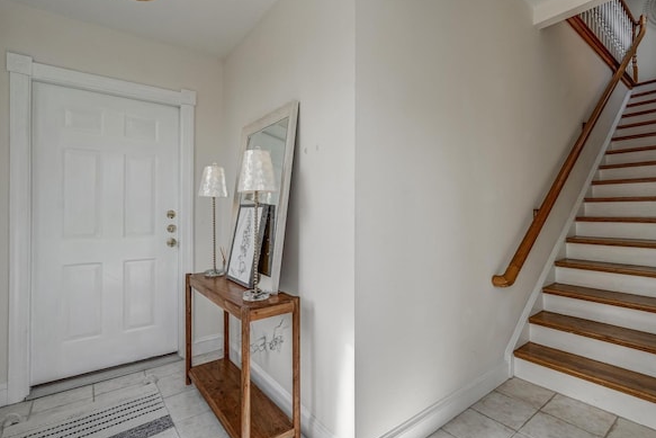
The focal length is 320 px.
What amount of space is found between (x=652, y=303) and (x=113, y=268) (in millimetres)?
3628

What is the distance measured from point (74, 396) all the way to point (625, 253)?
397 cm

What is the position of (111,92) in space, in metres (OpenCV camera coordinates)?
(-1.51, -0.89, 2.29)

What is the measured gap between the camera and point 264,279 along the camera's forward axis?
1.91 metres

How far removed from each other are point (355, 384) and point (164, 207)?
198 centimetres

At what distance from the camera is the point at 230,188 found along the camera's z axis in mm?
2667

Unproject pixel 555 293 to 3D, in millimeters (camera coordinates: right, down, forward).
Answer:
(1704, 555, 2401)

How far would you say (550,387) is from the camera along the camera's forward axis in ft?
6.71

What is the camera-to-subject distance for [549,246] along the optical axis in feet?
8.47

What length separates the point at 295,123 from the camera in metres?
1.71

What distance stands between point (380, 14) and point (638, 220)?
2675 mm

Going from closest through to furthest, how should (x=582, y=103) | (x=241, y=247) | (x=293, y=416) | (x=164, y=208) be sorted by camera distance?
(x=293, y=416) → (x=241, y=247) → (x=164, y=208) → (x=582, y=103)

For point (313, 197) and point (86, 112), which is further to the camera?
point (86, 112)

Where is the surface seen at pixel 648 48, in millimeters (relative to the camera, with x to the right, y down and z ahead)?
(4469, -2368, 4390)

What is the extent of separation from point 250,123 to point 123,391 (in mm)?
1929

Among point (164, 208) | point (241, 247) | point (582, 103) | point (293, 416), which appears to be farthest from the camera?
point (582, 103)

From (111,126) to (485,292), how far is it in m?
2.77

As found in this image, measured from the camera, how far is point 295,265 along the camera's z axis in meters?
1.77

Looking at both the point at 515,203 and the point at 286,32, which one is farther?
the point at 515,203

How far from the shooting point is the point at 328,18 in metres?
1.50

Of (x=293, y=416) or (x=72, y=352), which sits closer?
(x=293, y=416)

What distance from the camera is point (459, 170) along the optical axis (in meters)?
1.78

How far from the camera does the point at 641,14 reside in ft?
14.3
